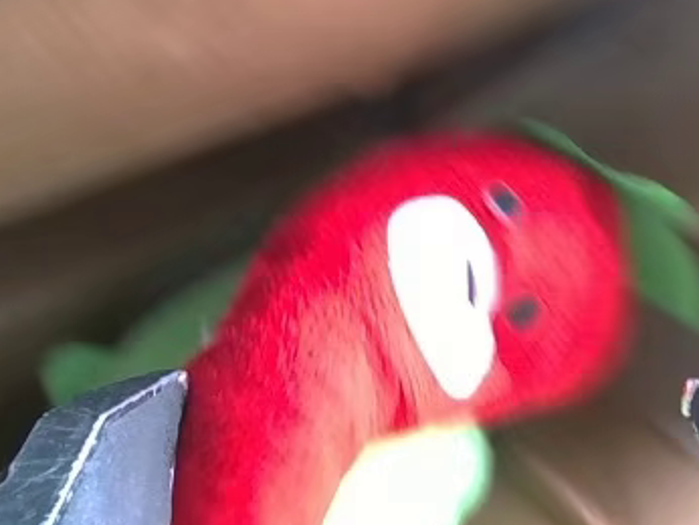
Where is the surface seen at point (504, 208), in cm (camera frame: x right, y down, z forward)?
(3.1, -1.1, 16.0)

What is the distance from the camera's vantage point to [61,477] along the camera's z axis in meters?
0.07

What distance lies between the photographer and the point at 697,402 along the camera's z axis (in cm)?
10.5

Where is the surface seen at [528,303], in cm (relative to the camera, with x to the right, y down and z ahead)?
(3.7, 0.9, 16.2)

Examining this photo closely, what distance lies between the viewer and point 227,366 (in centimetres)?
11.3

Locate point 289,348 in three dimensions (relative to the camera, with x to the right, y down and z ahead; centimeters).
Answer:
(-0.9, 1.3, 11.5)

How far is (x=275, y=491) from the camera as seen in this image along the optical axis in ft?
0.34

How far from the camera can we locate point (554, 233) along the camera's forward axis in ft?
0.54

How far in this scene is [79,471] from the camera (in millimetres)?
72

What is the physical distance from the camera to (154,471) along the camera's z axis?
89 mm

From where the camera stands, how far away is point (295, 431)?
0.353ft

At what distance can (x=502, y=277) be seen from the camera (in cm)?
15.8
